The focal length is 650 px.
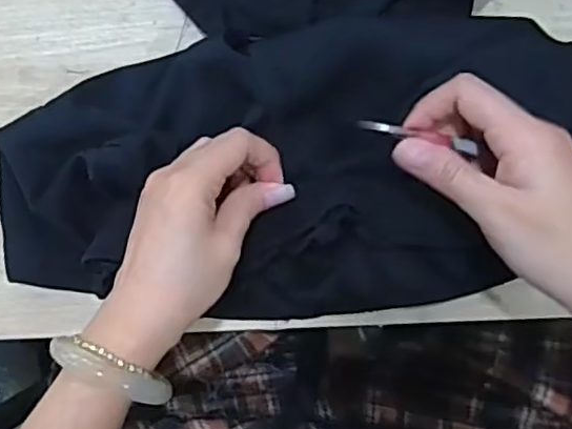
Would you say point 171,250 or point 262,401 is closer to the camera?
point 171,250

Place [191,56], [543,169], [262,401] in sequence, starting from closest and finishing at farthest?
[543,169], [191,56], [262,401]

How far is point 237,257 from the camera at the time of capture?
355 millimetres

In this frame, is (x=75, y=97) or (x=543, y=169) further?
(x=75, y=97)

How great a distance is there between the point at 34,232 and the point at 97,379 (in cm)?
13.1

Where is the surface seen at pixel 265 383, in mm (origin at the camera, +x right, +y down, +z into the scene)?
(-16, 121, 475)

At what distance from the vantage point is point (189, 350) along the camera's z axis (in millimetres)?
463

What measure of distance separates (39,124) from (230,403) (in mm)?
229

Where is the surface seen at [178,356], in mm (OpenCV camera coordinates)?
(-77, 101, 459)

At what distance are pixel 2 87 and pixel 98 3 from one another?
0.089 metres

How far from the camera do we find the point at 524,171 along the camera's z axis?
32.1 cm

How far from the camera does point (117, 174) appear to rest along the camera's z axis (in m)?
0.389

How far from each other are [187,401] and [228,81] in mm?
220

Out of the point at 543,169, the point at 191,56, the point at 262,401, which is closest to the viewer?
the point at 543,169

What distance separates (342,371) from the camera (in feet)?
1.616

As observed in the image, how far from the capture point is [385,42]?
1.392ft

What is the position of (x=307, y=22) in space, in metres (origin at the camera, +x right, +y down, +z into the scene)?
(0.013, -0.123, 0.420)

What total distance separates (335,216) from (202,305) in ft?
0.299

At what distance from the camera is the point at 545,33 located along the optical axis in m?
0.446

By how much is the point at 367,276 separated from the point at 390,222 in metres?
0.035

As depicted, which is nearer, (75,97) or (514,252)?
(514,252)

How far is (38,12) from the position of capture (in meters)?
0.441

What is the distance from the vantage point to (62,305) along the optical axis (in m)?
0.437
